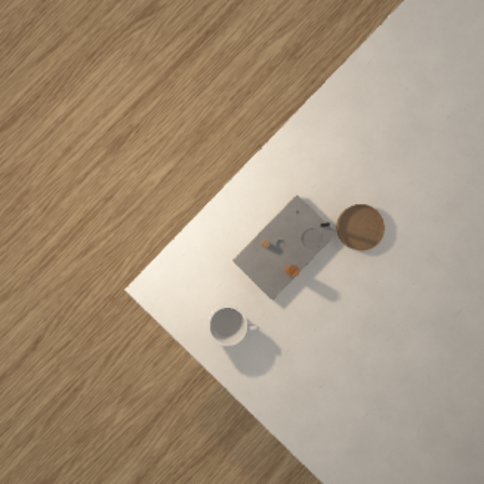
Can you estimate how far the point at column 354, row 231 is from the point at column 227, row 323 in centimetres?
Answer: 32.6 centimeters
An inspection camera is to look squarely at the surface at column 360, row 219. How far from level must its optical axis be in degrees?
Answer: 90 degrees
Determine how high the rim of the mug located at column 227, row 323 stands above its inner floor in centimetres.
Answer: 5.7 centimeters
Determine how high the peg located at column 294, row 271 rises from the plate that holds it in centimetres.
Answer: 4.4 centimeters
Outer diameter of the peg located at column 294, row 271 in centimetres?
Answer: 2.2 centimeters
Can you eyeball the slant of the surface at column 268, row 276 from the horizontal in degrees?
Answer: 0 degrees
